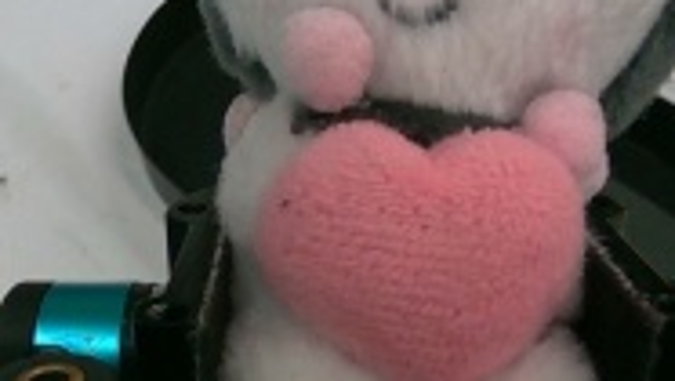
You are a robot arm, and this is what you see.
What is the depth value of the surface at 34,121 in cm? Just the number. 35.2
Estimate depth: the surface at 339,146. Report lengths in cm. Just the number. 7.5
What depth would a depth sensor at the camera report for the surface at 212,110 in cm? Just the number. 35.2
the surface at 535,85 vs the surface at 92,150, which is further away surface at 92,150
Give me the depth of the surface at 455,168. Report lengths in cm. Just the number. 7.5
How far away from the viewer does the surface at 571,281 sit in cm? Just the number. 8.2
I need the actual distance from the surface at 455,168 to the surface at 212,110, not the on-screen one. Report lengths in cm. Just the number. 28.7
